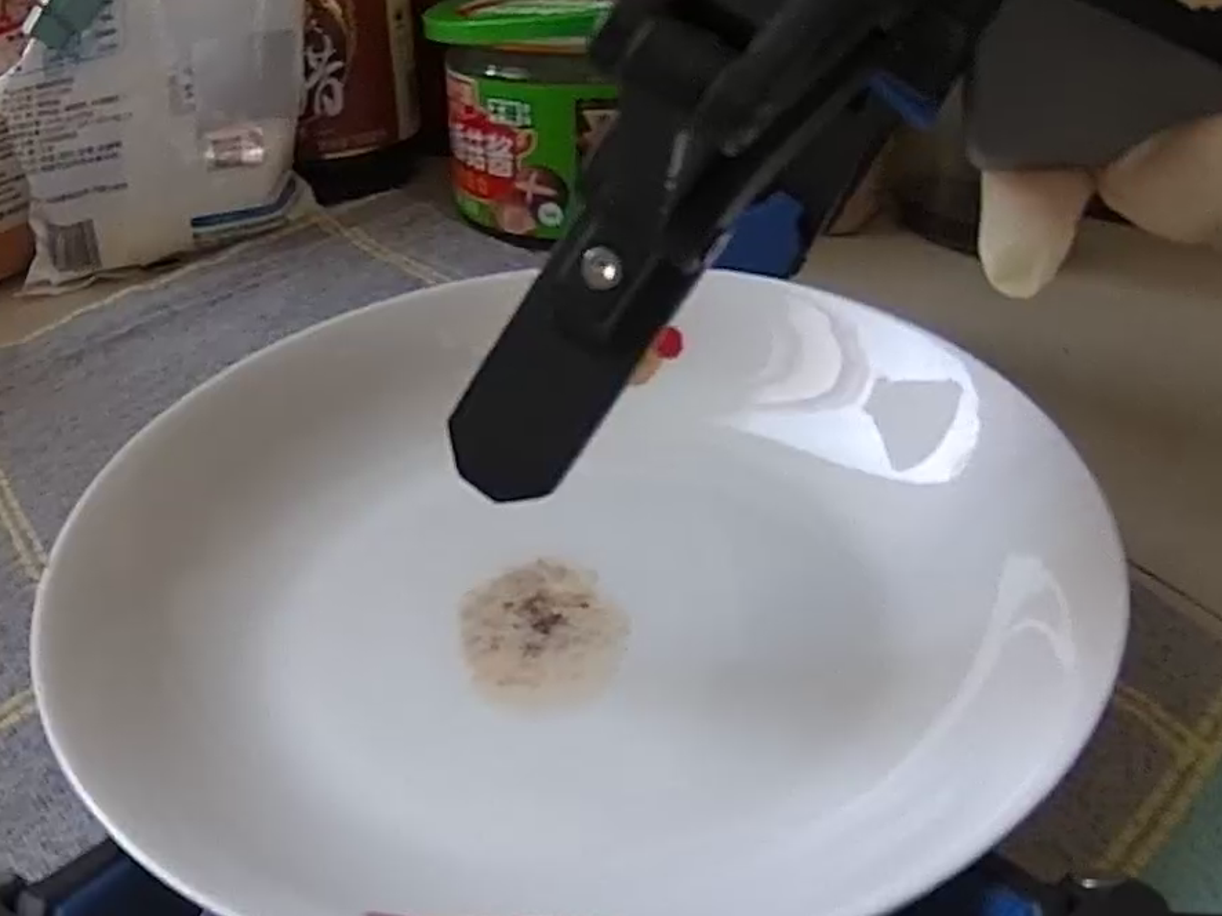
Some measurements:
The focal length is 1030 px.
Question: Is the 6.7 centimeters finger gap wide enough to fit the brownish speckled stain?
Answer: yes

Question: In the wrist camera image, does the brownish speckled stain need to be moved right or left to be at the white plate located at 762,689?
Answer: right

